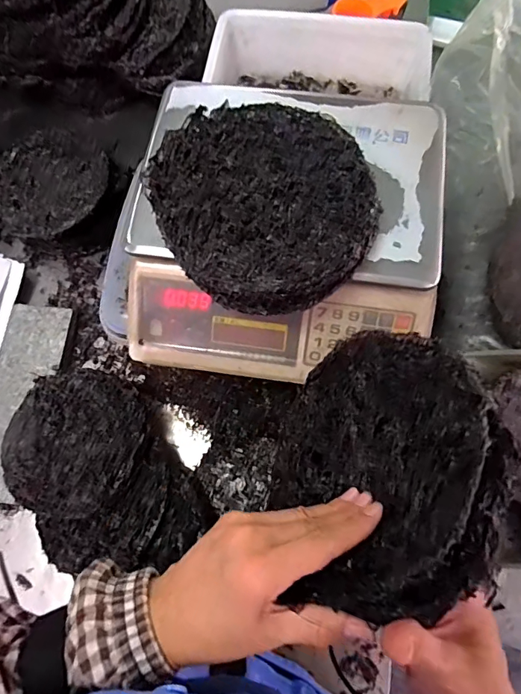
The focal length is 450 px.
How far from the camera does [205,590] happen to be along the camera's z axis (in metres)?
0.252

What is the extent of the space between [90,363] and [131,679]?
1.756 feet

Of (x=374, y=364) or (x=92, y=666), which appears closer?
(x=92, y=666)

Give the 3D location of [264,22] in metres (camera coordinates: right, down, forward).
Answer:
(0.007, -0.570, 0.788)

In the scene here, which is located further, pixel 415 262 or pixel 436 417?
pixel 415 262

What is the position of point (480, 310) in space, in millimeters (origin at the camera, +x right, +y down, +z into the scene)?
(272, -45, 555)

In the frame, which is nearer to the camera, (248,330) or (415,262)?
(415,262)

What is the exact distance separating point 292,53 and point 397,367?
0.746m

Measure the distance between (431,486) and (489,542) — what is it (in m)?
0.038

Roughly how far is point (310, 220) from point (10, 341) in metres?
0.532

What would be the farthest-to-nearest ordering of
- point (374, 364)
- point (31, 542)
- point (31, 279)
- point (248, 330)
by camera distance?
point (31, 279) > point (31, 542) > point (248, 330) > point (374, 364)

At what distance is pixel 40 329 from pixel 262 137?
465mm

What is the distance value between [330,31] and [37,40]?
496 millimetres

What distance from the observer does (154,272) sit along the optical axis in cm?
48.2

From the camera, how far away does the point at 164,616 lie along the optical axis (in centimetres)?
25.8

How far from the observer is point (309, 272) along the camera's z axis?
1.289 feet

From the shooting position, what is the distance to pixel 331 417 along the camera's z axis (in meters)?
0.357

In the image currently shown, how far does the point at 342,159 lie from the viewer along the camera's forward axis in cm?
42.8

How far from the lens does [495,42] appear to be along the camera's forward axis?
647mm

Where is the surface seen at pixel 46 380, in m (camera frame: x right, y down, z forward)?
(-0.315, 0.049, 0.660)

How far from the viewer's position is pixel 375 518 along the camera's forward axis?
273 millimetres

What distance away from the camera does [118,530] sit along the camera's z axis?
593 millimetres

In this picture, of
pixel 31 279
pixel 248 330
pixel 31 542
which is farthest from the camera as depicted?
pixel 31 279
